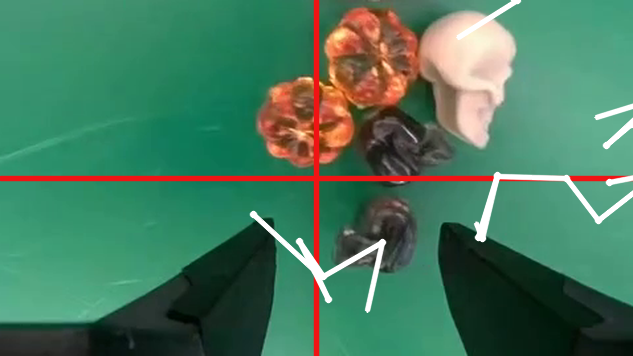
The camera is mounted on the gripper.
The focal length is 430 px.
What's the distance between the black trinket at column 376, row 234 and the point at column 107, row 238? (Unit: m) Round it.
Roughly 0.07 meters.
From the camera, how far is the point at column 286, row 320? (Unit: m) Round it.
Roughly 0.13 meters.
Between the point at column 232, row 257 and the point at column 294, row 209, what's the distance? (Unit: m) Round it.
Roughly 0.04 meters.
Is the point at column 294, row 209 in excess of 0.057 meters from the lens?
Yep.
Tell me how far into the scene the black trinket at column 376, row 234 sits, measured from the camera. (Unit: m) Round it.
Roughly 0.12 meters.
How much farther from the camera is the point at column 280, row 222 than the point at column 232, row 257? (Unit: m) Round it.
Roughly 0.04 meters.
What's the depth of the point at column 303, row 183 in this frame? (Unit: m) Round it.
Roughly 0.12 meters.
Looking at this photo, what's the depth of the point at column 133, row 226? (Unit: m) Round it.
Roughly 0.12 meters.
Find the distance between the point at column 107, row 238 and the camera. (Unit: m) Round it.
Roughly 0.12 meters.
